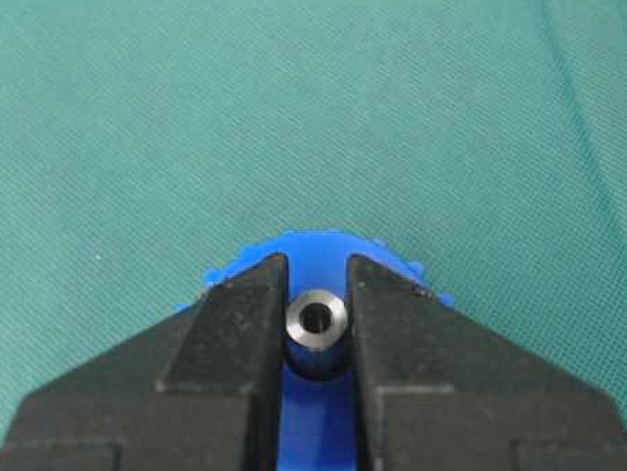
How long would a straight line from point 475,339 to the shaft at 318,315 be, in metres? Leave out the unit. 0.041
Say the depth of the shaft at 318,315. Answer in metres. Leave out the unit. 0.148
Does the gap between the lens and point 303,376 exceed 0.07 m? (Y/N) Y
